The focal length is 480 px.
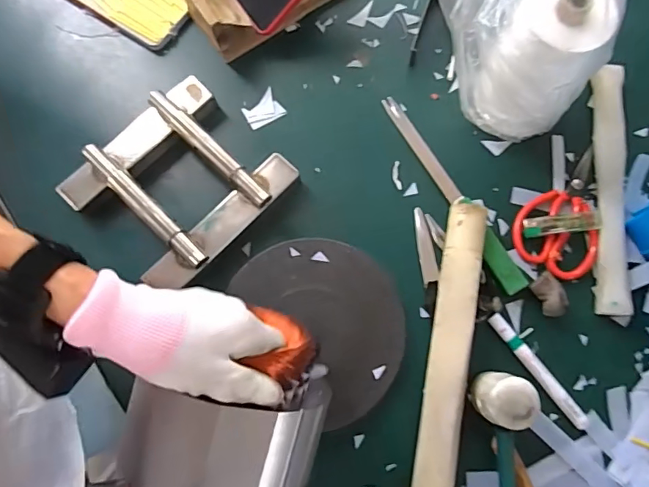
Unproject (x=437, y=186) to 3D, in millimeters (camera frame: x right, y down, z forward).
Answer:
(131, -66, 552)

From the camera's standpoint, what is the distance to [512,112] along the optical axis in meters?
0.509

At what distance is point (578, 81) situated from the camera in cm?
45.6

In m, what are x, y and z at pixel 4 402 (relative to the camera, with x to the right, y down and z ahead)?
(-0.231, 0.116, 0.373)

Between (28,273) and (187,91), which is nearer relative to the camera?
(28,273)

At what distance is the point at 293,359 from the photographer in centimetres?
36.1

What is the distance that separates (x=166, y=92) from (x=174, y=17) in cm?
10.5

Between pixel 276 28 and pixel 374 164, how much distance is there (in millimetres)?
210

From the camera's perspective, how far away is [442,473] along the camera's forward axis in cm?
44.5

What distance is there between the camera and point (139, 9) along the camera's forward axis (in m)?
0.620

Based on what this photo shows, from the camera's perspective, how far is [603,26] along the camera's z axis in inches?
16.31

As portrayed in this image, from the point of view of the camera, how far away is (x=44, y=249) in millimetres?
295

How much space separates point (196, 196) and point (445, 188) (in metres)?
0.283

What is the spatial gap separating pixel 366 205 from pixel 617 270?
287 millimetres

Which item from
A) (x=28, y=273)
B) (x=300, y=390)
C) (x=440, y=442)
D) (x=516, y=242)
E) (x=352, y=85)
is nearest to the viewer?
(x=28, y=273)

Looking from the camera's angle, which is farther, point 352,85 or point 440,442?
point 352,85

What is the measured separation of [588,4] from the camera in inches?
16.14

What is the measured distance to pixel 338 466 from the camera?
19.31 inches

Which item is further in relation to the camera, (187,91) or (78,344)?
(187,91)

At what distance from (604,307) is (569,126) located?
0.225m

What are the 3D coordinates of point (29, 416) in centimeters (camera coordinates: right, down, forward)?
(-22.3, 13.2, 38.8)

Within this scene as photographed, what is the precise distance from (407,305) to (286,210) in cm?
17.3

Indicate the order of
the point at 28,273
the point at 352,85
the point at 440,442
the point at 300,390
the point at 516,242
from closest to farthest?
the point at 28,273
the point at 300,390
the point at 440,442
the point at 516,242
the point at 352,85
